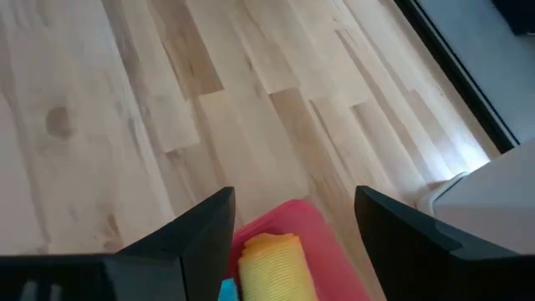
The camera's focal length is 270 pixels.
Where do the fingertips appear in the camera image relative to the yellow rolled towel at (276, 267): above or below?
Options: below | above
above

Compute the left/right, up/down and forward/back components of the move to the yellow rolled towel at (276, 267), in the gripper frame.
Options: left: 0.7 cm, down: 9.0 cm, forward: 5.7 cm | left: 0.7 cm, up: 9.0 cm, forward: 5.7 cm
left: 0.7 cm, down: 9.0 cm, forward: 5.7 cm

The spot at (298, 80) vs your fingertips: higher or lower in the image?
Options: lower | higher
higher

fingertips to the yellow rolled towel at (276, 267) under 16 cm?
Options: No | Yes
Yes

